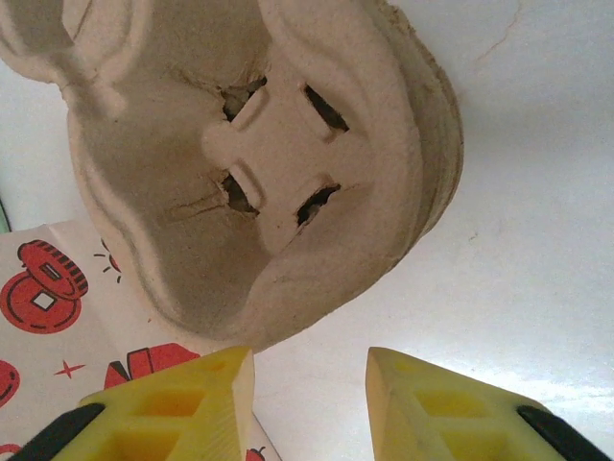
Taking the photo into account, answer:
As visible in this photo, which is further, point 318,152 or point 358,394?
point 358,394

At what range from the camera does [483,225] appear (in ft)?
0.488

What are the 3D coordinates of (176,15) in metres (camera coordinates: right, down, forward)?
(-0.035, -0.059, 0.103)

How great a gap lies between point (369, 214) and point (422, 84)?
2.7cm

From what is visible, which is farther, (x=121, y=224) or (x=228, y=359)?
(x=121, y=224)

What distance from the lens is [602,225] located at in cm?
13.0

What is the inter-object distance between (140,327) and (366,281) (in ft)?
0.566

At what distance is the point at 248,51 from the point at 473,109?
3.36 inches

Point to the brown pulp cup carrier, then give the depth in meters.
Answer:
(269, 154), 0.134 meters

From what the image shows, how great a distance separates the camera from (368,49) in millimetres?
68

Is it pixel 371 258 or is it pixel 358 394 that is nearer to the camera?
pixel 371 258

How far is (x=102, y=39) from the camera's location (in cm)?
10.9

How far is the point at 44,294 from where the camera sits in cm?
18.3

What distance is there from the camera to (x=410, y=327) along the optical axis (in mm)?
173

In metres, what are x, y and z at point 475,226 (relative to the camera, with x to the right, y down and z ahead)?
(0.068, -0.002, 0.150)

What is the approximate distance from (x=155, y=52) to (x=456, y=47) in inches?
4.18

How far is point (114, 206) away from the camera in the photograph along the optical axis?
4.80 inches

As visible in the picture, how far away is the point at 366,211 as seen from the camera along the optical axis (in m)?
0.077
